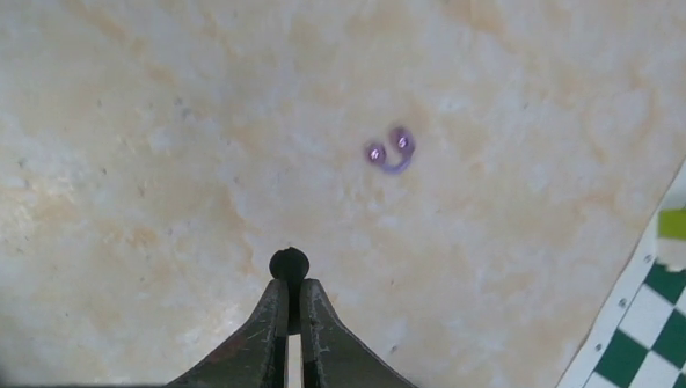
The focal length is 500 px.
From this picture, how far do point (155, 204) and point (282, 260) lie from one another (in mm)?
148

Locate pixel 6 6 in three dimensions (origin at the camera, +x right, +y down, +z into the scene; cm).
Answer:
(-17.1, -9.6, 24.7)

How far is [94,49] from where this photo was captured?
26.1cm

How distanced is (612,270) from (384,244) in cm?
17.8

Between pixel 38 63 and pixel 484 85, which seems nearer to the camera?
pixel 38 63

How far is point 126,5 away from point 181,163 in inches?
3.48

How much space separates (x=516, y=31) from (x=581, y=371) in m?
0.242

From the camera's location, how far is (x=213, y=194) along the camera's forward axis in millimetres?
282

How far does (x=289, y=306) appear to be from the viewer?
0.392ft

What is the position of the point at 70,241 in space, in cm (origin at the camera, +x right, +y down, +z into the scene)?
(-14.8, 2.6, 26.0)

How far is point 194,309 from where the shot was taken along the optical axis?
282 mm

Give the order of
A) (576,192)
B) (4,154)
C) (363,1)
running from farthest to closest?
(576,192), (363,1), (4,154)

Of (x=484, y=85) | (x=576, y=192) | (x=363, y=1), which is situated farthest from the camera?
(x=576, y=192)

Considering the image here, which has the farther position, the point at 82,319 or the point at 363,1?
the point at 363,1

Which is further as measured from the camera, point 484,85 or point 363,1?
point 484,85

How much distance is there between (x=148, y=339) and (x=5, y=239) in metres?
0.093

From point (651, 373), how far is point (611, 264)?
0.316 feet

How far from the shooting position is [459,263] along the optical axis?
33.2 centimetres

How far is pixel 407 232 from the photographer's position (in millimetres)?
320

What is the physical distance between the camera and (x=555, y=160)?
0.349 meters

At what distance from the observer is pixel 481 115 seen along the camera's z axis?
33.1cm

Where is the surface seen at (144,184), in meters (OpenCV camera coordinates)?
(-0.110, -0.005, 0.271)

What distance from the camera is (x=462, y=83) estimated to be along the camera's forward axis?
32.6cm
